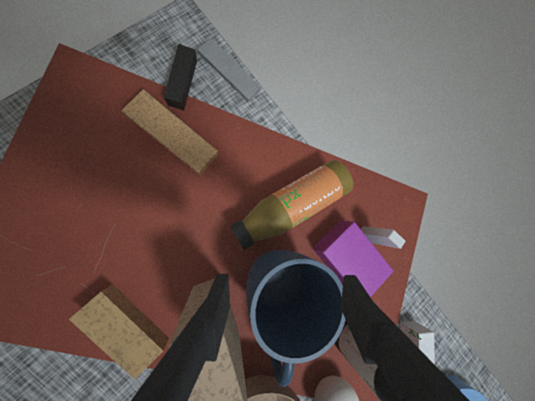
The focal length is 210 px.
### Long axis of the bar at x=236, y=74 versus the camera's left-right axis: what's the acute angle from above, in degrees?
42

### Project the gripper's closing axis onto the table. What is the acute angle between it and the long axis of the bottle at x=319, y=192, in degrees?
30

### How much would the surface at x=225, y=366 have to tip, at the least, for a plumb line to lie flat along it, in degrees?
90

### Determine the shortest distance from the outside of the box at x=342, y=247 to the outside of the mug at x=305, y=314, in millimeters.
19

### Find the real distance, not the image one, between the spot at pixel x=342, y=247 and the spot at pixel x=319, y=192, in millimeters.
70

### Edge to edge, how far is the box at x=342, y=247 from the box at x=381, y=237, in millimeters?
8

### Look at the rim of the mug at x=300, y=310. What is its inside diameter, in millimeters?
74

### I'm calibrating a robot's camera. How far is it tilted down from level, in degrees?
78

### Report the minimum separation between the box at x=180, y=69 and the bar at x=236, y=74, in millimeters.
8

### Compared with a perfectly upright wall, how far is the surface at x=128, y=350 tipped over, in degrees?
90

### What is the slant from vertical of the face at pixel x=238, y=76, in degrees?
90

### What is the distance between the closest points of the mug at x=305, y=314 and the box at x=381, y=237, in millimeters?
82

